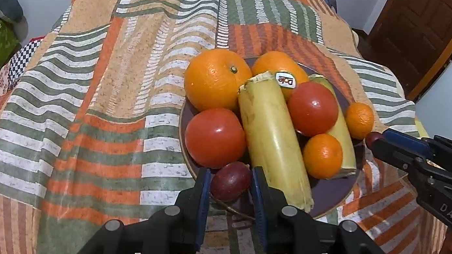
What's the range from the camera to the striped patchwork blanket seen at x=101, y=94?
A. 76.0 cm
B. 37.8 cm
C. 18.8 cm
C
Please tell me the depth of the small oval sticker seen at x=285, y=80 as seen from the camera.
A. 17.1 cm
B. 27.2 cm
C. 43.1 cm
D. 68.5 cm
A
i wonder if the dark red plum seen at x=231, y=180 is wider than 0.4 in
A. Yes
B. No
A
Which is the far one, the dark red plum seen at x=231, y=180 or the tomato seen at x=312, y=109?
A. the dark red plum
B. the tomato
B
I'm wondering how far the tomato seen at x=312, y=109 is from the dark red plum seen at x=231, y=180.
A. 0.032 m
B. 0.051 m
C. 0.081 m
C
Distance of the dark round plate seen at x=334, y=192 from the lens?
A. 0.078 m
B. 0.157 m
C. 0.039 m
B
